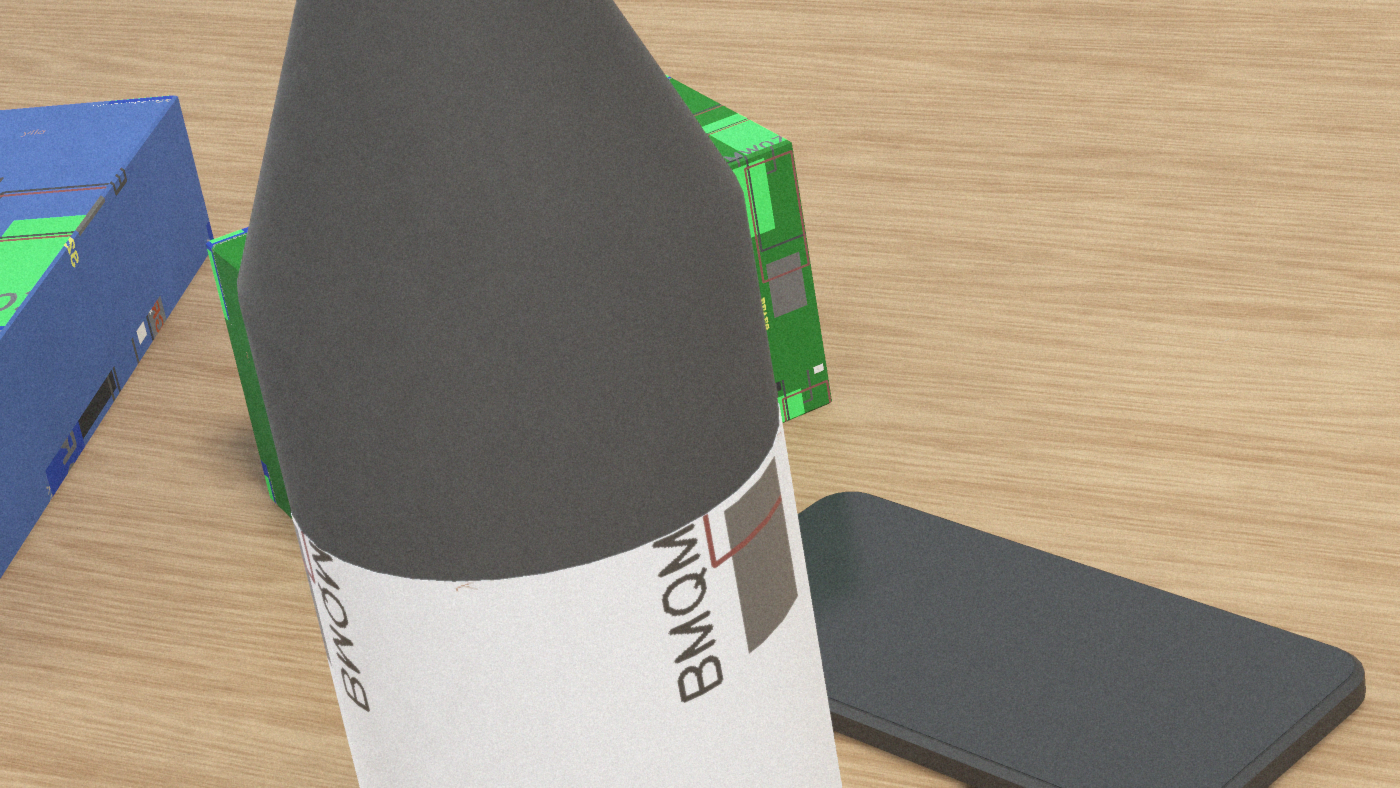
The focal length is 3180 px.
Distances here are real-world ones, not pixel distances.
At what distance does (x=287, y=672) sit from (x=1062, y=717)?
186mm

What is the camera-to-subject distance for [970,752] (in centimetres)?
64.4

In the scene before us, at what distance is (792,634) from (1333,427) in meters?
0.30

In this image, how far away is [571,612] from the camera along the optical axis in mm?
456

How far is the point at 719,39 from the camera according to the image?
103.1 centimetres

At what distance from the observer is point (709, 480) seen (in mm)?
459

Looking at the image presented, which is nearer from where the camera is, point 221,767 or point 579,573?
point 579,573

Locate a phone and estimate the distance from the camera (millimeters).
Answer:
(1051, 662), 668 millimeters

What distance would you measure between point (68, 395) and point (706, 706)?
0.40 m

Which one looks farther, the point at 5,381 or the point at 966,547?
the point at 5,381

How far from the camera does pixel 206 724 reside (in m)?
0.71

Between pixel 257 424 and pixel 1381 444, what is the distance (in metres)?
0.27

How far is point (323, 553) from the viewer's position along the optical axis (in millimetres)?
468

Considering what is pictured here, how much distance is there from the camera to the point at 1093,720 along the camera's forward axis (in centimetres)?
64.7

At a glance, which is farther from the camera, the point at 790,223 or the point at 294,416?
the point at 790,223

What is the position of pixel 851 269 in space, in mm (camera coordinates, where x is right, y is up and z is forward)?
(41, 34, 867)

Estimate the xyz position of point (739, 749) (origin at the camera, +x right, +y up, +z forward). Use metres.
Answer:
(0.006, -0.053, 0.478)

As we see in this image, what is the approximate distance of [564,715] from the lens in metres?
0.46
